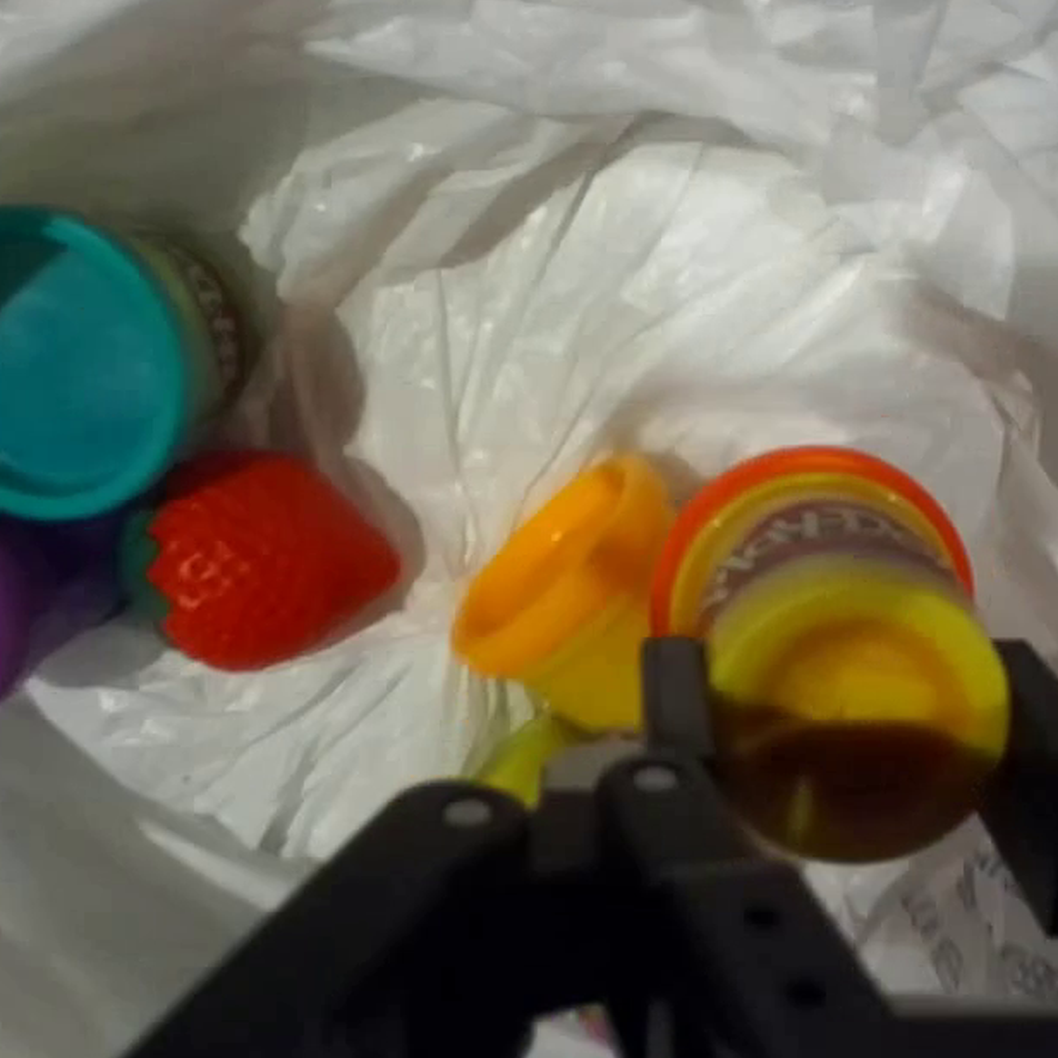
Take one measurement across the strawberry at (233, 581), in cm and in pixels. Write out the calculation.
Physical size ≈ 4.1 cm
Opposite edges: (170, 644), (331, 484)
Apparent size = √((331 − 170)² + (644 − 484)²) = 227 px
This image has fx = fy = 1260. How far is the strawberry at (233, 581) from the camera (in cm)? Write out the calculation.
Depth = focal length × physical size ÷ apparent size = 1260 × 4.1 ÷ 227 = 22.8 cm
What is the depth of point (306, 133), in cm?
22.4
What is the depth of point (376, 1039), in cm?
9.5
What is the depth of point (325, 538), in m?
0.233
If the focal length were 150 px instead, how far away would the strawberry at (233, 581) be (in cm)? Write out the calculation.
Depth = focal length × physical size ÷ apparent size = 150 × 4.1 ÷ 227 = 2.7 cm
